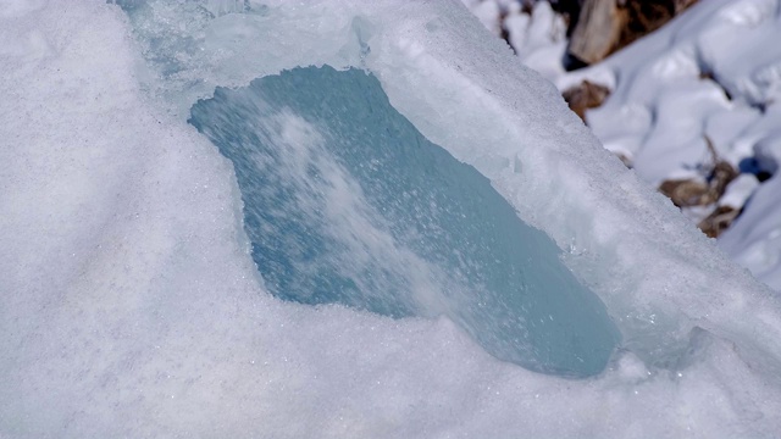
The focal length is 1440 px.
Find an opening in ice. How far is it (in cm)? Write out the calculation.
Pixel: (395, 220)
Edge pixels: (198, 103), (604, 359)
Size in the image = sqrt((604 - 198)^2 + (359 - 103)^2) = 480 px
Real size: about 101.5 cm
Distance = focal length * real size / size in the image = 1440 * 101.5 / 480 = 304.5 cm
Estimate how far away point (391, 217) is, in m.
3.044
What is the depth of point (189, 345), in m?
2.800
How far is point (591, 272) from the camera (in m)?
2.980
